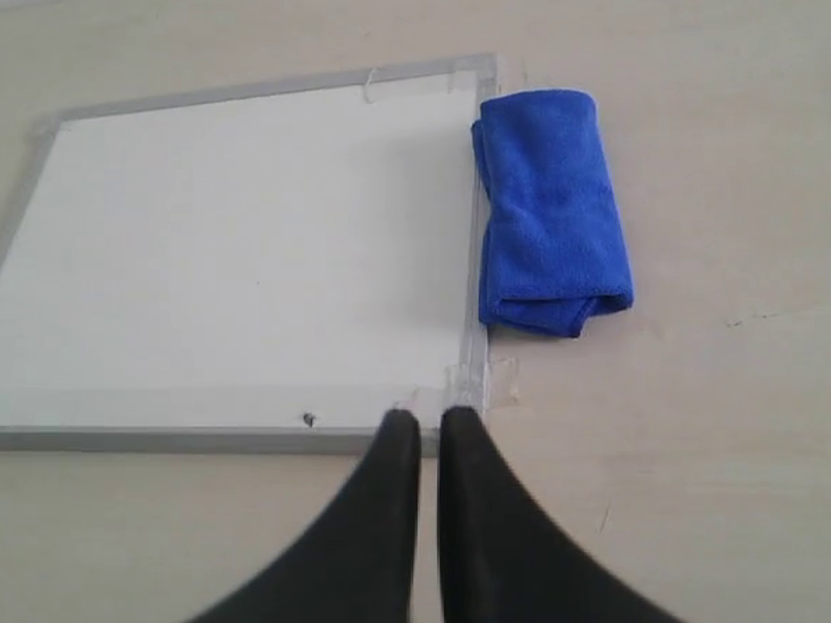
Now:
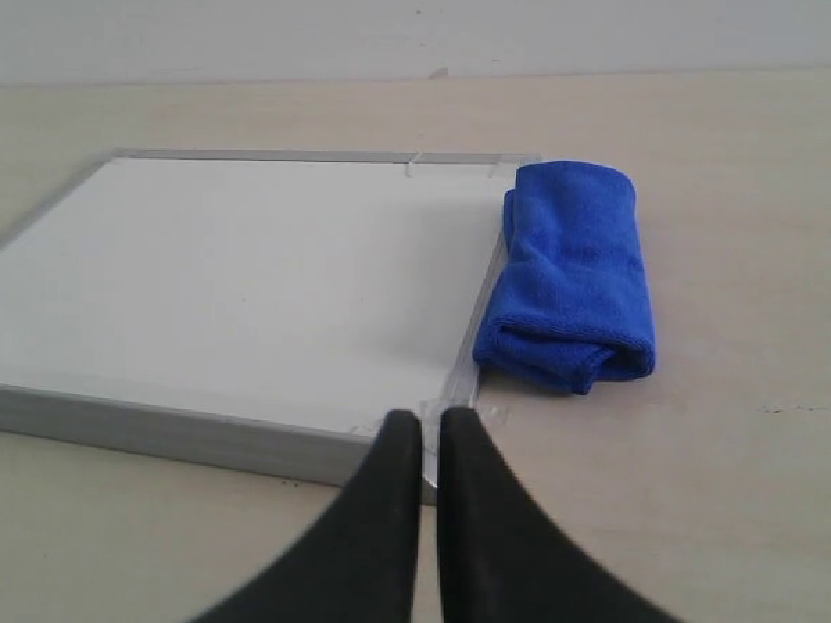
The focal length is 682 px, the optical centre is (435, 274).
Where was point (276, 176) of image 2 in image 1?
[237, 122]
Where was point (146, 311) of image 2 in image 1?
[174, 310]
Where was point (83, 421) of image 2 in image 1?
[169, 434]
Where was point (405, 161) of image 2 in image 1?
[362, 81]
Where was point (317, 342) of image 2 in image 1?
[338, 318]
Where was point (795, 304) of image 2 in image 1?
[748, 204]
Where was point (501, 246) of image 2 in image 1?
[479, 186]
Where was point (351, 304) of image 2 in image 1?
[357, 271]
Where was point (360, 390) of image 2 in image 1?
[390, 362]
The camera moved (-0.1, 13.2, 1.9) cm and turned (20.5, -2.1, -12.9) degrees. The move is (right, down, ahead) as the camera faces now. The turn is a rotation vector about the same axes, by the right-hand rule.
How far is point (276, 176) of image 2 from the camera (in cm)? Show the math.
Same point in image 1: (237, 122)
Lens distortion: small
Corrected for the turn = (237, 122) rotated by (-20.5, 2.1, 12.9) degrees = (279, 331)
Parallax in y = 331 − 176 = 155 px
Pixels from centre = 331 − 274 = 57 px
Depth = (focal length × move down − pixels from centre × move ahead) / parallax = (682 × 13.2 − 57 × 1.9) / 155 = (9002.4 − 108.3) / 155 = 8894.1 / 155 = 57.4 cm
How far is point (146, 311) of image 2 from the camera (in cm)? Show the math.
Same point in image 1: (174, 310)
Lens distortion: small
Corrected for the turn = (174, 310) rotated by (-20.5, 2.1, 12.9) degrees = (155, 503)
Parallax in y = 503 − 311 = 192 px
Pixels from centre = 503 − 274 = 229 px
Depth = (focal length × move down − pixels from centre × move ahead) / parallax = (682 × 13.2 − 229 × 1.9) / 192 = (9002.4 − 435.1) / 192 = 8567.3 / 192 = 44.6 cm
